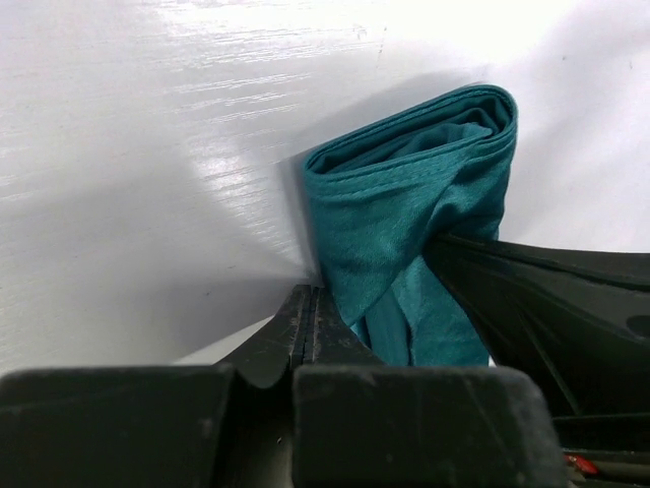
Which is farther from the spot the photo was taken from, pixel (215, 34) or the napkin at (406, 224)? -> The napkin at (406, 224) lies farther out.
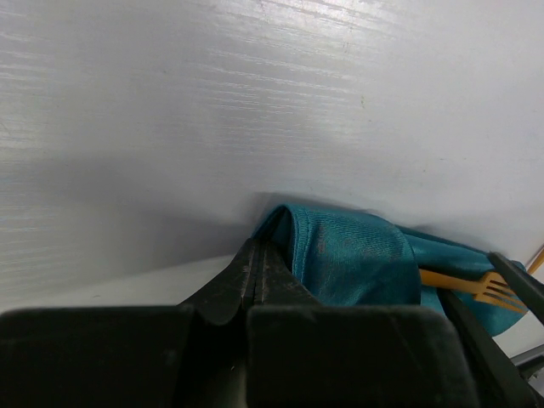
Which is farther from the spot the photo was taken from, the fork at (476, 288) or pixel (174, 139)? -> The fork at (476, 288) lies farther out.
